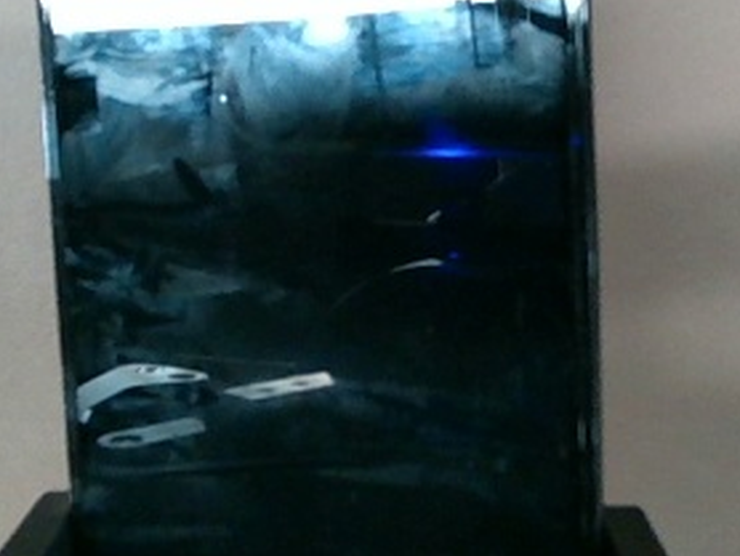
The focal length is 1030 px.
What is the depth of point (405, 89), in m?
0.134
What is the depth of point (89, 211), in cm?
13.9
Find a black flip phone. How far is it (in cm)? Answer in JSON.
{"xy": [323, 89], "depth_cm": 13.5}
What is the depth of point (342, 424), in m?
0.139
